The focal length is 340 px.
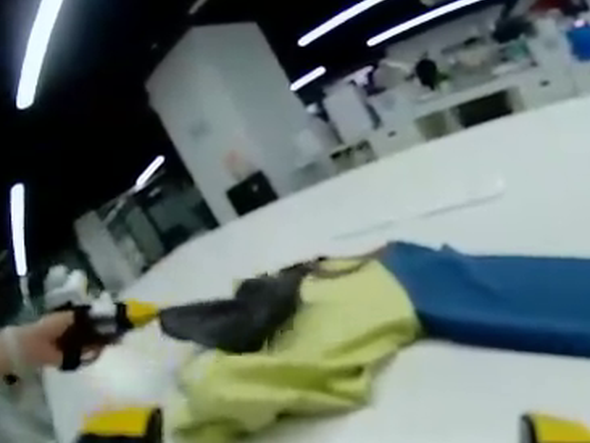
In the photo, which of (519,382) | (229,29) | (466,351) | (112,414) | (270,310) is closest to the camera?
(112,414)

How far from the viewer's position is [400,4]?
5008 mm

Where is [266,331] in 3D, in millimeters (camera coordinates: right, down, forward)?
(-31, 114, 341)

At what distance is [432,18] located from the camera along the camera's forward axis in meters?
5.372

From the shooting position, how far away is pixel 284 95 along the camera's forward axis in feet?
11.386

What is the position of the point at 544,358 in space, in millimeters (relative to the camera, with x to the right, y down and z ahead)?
(160, 87, 163)

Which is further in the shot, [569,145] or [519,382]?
[569,145]

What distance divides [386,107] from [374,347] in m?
2.469

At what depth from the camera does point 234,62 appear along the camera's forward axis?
304.9 cm

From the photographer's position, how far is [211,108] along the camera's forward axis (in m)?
3.008

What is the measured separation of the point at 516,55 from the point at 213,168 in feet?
16.334

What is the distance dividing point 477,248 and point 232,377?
0.280m

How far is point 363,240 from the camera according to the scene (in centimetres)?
53.4

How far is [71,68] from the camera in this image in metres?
2.750

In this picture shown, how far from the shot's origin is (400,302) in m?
0.307

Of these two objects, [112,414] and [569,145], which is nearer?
[112,414]

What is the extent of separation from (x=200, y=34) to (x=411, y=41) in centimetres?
466.5

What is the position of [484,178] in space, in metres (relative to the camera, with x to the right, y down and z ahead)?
(0.315, -0.080, 0.505)

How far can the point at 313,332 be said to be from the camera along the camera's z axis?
34.1cm

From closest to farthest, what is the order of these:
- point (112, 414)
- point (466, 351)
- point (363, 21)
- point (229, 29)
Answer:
1. point (112, 414)
2. point (466, 351)
3. point (229, 29)
4. point (363, 21)

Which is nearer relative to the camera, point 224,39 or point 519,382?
point 519,382

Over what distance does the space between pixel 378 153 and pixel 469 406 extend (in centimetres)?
244.9

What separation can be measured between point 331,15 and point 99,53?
3.376 metres
